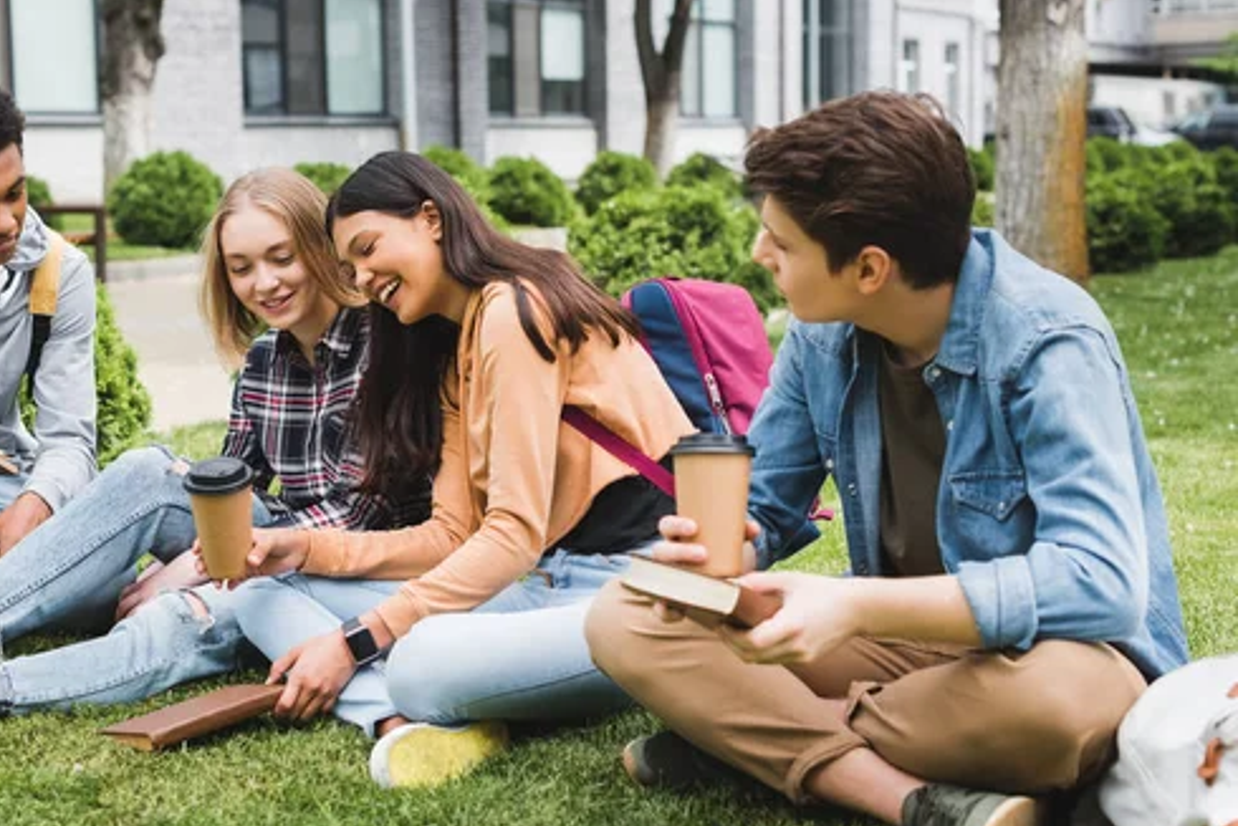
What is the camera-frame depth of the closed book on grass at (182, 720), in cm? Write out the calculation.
Opposite edges: (121, 742), (282, 689)
Physical span across the line of sight ≈ 32.7 cm
Apparent span = √((282 − 121)² + (742 − 689)²) = 169 px
Focal length ≈ 1830 px
Depth = focal length × physical span / apparent span = 1830 × 32.7 / 169 = 354.1 cm
